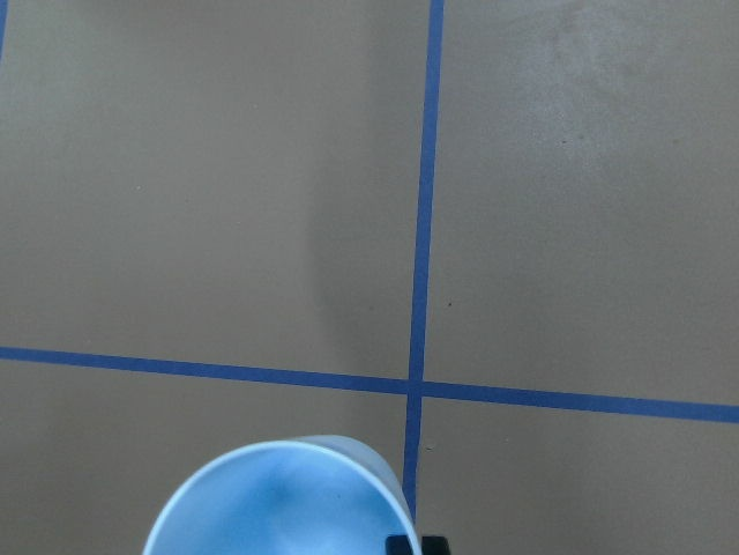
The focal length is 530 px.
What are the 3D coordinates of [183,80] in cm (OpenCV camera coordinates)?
(-15.0, -15.7, 42.8)

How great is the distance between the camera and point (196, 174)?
416 millimetres

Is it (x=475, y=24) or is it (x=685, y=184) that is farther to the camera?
(x=475, y=24)

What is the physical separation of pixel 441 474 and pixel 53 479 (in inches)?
12.17

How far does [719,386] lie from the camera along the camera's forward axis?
0.315m

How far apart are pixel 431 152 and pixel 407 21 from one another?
100mm

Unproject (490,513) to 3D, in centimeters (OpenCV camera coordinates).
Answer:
(7.7, 15.2, 34.0)

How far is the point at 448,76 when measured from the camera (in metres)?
0.374

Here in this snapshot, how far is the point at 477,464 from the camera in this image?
1.132ft

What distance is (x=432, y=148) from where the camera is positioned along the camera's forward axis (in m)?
0.372

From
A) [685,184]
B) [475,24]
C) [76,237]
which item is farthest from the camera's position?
[76,237]

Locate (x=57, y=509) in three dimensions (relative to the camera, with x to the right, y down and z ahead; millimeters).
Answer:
(-247, 185, 419)

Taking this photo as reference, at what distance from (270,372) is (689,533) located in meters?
0.282

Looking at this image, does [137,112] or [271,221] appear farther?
[137,112]

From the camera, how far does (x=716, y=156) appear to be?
32.7 centimetres

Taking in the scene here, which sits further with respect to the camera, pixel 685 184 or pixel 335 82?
pixel 335 82

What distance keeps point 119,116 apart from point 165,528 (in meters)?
0.367

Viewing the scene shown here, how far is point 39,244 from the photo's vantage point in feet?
1.468

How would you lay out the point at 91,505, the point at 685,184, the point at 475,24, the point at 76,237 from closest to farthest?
the point at 685,184 < the point at 475,24 < the point at 91,505 < the point at 76,237

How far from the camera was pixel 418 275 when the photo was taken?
36.6 cm

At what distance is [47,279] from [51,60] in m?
0.192

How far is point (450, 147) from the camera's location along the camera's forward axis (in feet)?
1.211

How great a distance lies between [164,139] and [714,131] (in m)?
0.391
